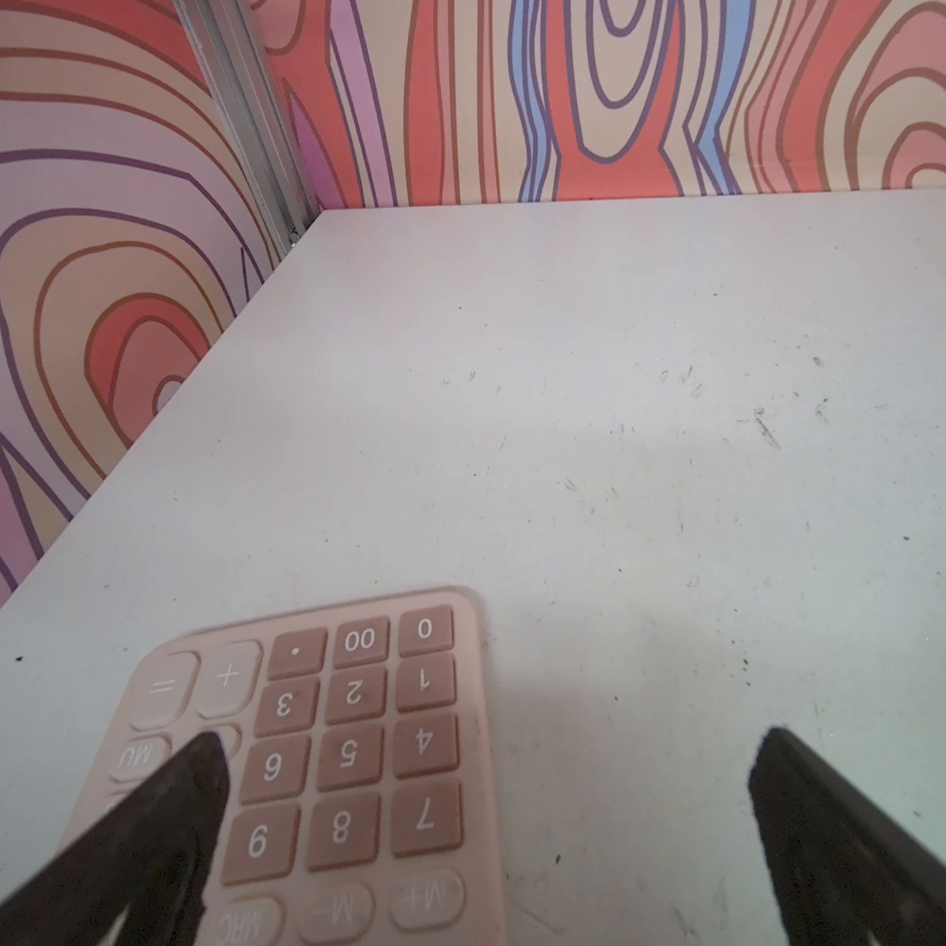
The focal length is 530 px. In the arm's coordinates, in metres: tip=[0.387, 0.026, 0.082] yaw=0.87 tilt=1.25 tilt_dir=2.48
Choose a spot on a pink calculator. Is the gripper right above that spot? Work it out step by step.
Pink calculator: at (356, 738)
Spot straight below the gripper: (507, 846)
Gap right in the picture ≈ -0.043 m
Gap up in the picture ≈ 0.026 m
Picture right, in the arm's axes = (cos(yaw), sin(yaw)) = (cos(0.87), sin(0.87)) = (0.645, 0.764)
Picture up, in the arm's axes = (-sin(yaw), cos(yaw)) = (-0.764, 0.645)
Move = gap right · picture right + gap up · picture up = -0.043 · (0.645, 0.764) + 0.026 · (-0.764, 0.645) = (-0.048, -0.016) m
New position = tip + move = (0.387, 0.026) + (-0.048, -0.016) = (0.339, 0.010) m
Distance to move = √((-0.048)² + (-0.016)²) = 0.051 m
Lined up (within 0.02 m)? 0.051 ≥ 0.02, so no
